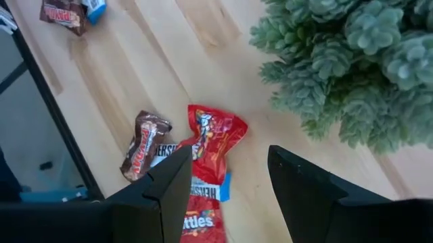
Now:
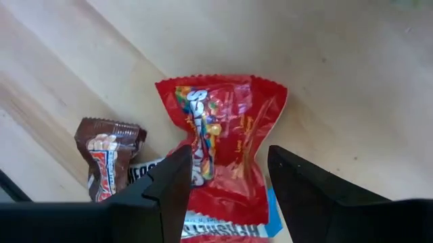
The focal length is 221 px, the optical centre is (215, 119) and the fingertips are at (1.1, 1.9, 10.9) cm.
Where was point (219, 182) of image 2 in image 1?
[204, 159]
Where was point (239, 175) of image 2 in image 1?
[214, 159]
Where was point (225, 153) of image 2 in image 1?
[211, 146]
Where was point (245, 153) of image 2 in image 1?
[220, 149]
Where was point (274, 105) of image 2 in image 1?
[240, 132]
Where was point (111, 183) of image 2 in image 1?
[147, 148]
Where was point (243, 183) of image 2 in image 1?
[215, 163]
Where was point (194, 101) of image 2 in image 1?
[204, 119]
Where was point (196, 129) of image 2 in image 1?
[200, 132]
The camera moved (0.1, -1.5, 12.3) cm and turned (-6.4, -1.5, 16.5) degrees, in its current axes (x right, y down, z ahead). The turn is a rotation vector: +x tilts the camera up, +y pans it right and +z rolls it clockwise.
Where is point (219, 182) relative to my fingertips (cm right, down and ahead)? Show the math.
Match in image 1: (204, 159)
Lens distortion: small
With the camera's turn undone = (204, 159) rotated by (6.4, 1.5, -16.5) degrees = (218, 135)
Parallax in y = 135 − 182 = -47 px
Pixels from centre = 135 − 119 = 16 px
Depth = (focal length × move down − pixels from centre × move ahead) / parallax = (221 × (-1.5) − 16 × 12.3) / (-47) = (-331.5 − 196.8) / (-47) = -528.3 / (-47) = 11.2 cm
Right of the camera = (x − centre x) × depth / focal length = (219 − 215) × 11.2 / 221 = 0.2 cm
Down from the camera = (y − centre y) × depth / focal length = (182 − 119) × 11.2 / 221 = 3.2 cm
Offset = (right, down, depth) − fingertips = (0.2, 3.2, 11.2) − (1.1, 1.9, 10.9) = (-0.9, 1.3, 0.3) cm
Would the fingertips close on that exact spot? maybe
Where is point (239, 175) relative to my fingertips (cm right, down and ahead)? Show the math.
Match in image 1: (214, 159)
Lens distortion: small
With the camera's turn undone = (214, 159) rotated by (6.4, 1.5, -16.5) degrees = (227, 132)
Parallax in y = 132 − 175 = -43 px
Pixels from centre = 132 − 119 = 13 px
Depth = (focal length × move down − pixels from centre × move ahead) / parallax = (221 × (-1.5) − 13 × 12.3) / (-43) = (-331.5 − 159.9) / (-43) = -491.4 / (-43) = 11.4 cm
Right of the camera = (x − centre x) × depth / focal length = (239 − 215) × 11.4 / 221 = 1.2 cm
Down from the camera = (y − centre y) × depth / focal length = (175 − 119) × 11.4 / 221 = 2.9 cm
Offset = (right, down, depth) − fingertips = (1.2, 2.9, 11.4) − (1.1, 1.9, 10.9) = (0.1, 1.0, 0.5) cm
Would the fingertips close on that exact spot? maybe
